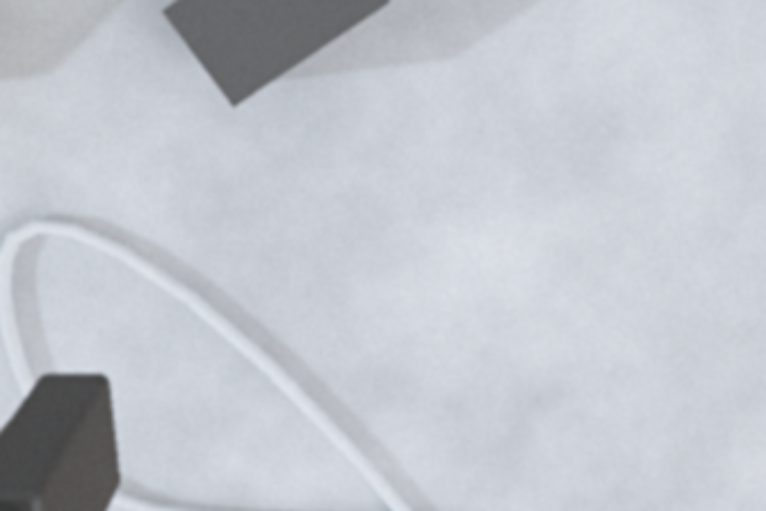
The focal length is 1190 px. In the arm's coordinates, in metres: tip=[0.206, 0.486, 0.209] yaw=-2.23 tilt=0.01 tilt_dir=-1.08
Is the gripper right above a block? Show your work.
Block: at (281, 1)
Where the gripper would land: (444, 3)
Gap right in the image: about -0.043 m
Gap up in the image: about 0.006 m
Image right, in the arm's axes = (cos(yaw), sin(yaw)) = (cos(-2.23), sin(-2.23)) = (-0.612, -0.790)
Image up, in the arm's axes = (-sin(yaw), cos(yaw)) = (0.790, -0.612)
Move = gap right * image right + gap up * image up = -0.043 * (-0.612, -0.790) + 0.006 * (0.790, -0.612) = (0.031, 0.030) m
Target = tip + move = (0.206, 0.486) + (0.031, 0.030) = (0.237, 0.516) m
Length of the move = sqrt(0.031^2 + 0.030^2) = 0.043 m
Lined up (within 0.02 m)? 0.043 >= 0.02, so no
